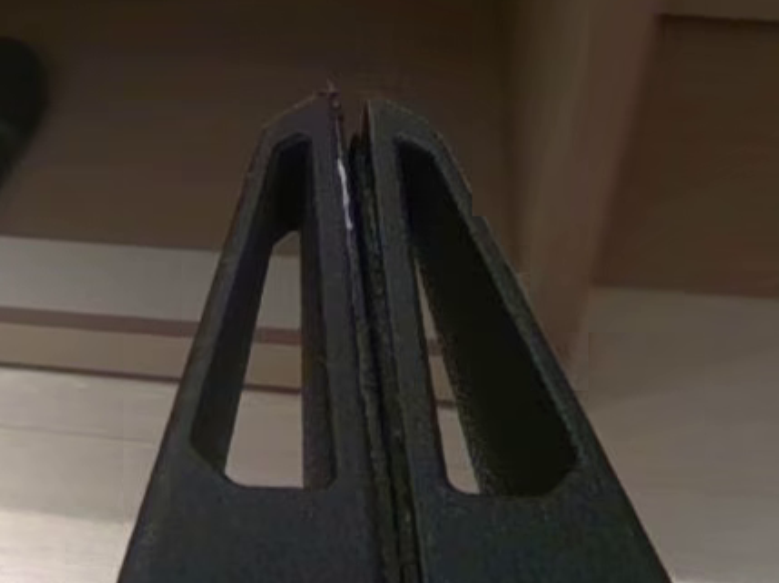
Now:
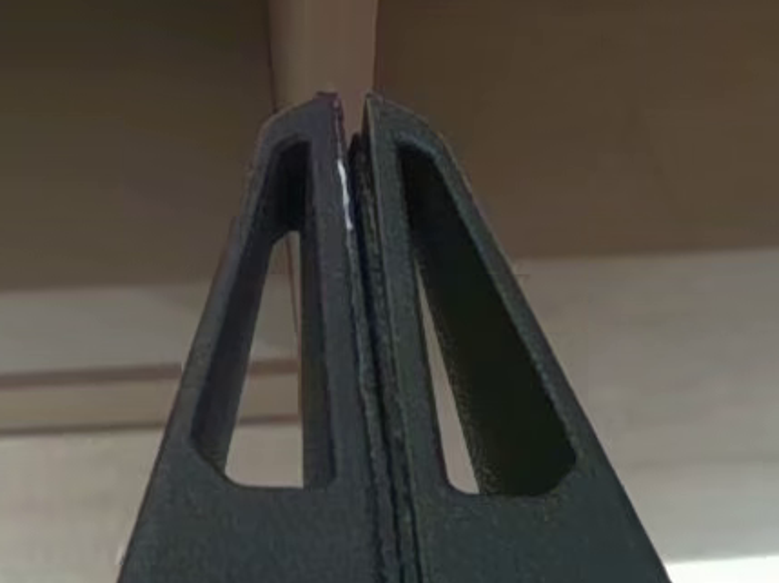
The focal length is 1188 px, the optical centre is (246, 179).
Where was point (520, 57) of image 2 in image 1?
[748, 104]
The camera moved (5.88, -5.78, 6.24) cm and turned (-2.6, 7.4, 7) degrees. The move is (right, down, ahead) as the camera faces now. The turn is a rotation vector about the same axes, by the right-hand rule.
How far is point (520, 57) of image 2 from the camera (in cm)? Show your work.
Same point in image 1: (748, 104)
Lens distortion: small
Without the rotation = (748, 104) rotated by (2.6, -7.4, -7) degrees = (563, 5)
Shift in y = 5 - 57 = -52 px
Pixels from centre = 5 - 179 = -174 px
Depth = (focal length * move down - pixels from centre * move ahead) / shift = (1188 * (-5.78) - (-174) * 6.24) / (-52) = (-6866.64 - (-1085.76)) / (-52) = -5780.88 / (-52) = 111.2 cm
